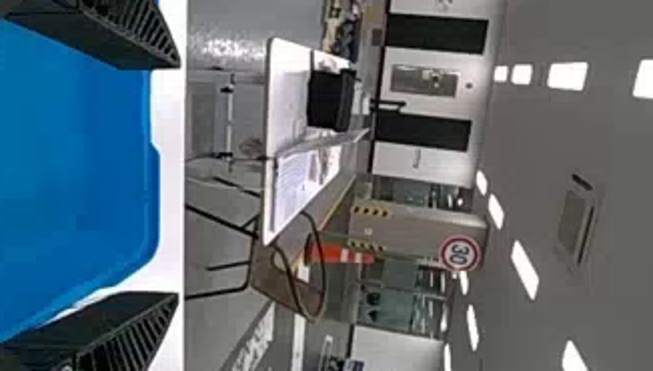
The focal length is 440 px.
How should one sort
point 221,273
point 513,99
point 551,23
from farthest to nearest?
1. point 513,99
2. point 551,23
3. point 221,273

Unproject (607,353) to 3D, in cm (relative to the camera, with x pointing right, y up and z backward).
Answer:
(215.1, -128.9, -326.3)

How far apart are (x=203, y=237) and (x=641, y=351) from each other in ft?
9.611

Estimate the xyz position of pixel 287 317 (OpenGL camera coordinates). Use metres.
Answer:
(-0.436, -1.480, -4.863)

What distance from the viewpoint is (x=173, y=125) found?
61.5 cm

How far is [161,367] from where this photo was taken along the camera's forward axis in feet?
2.208

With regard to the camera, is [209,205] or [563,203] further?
[563,203]

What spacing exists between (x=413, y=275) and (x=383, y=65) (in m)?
5.531

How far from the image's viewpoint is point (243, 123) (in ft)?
9.406

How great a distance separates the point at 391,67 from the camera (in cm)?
1005.1

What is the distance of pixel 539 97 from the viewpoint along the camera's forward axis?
19.831ft

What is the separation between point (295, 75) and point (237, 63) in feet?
4.681

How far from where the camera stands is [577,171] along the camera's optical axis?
433.9 centimetres

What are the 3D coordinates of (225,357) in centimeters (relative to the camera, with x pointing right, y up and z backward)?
(-72.0, -123.0, -310.1)

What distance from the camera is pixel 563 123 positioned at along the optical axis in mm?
4922

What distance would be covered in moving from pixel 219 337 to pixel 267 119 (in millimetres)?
2197

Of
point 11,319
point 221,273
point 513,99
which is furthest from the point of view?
point 513,99

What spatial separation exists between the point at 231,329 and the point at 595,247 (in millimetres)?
3114

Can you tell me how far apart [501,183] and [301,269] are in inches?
174.57

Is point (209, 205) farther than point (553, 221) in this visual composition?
No

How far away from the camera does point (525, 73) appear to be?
7.093 meters

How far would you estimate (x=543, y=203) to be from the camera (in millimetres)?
5283

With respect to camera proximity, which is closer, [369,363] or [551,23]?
[551,23]
